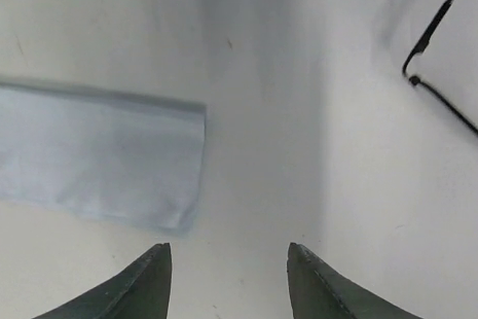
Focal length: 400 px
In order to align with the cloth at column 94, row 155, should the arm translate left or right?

Looks like left.

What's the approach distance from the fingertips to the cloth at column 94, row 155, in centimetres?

Around 8 centimetres to go.

